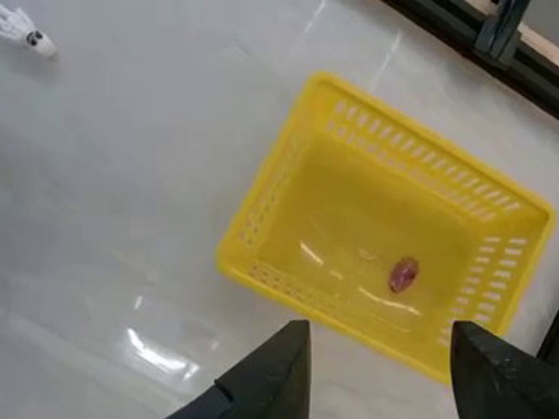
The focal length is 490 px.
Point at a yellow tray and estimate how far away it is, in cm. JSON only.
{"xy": [379, 262], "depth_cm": 30.5}
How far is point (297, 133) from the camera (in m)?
0.258
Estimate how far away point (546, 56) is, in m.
0.325
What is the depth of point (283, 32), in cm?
29.8
